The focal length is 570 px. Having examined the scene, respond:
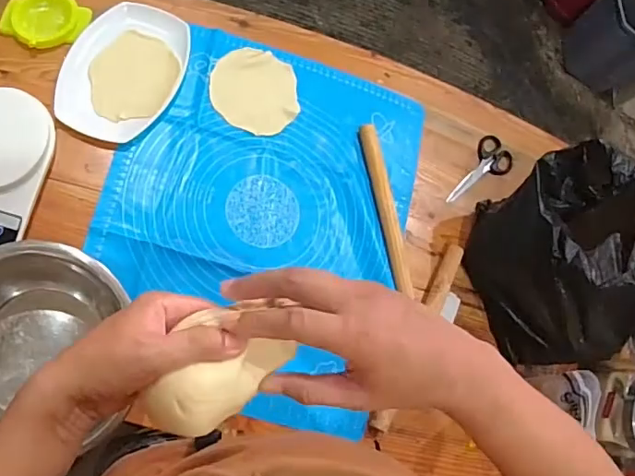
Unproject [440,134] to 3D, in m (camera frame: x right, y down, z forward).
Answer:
(0.188, -0.155, 0.832)

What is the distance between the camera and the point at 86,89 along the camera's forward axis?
66.9 centimetres

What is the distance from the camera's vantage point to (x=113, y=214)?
65.8cm

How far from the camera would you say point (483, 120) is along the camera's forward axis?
2.816 feet

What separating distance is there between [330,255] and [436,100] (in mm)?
313

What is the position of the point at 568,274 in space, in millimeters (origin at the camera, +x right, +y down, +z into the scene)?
(312, 35, 653)

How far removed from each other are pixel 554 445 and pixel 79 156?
60.2cm

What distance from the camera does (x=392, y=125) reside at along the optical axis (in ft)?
2.639

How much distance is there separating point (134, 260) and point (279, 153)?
23.2 centimetres

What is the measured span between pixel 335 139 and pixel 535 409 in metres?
0.490

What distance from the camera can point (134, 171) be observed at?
2.221ft

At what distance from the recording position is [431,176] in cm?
80.9

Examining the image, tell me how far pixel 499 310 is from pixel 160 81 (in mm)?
539

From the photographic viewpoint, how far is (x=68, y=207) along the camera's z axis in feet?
2.104

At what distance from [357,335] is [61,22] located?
0.611 metres

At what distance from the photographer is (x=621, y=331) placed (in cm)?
69.4

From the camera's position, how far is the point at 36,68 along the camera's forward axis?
2.181 feet

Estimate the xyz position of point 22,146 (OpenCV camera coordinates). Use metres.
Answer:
(-0.344, -0.118, 0.606)
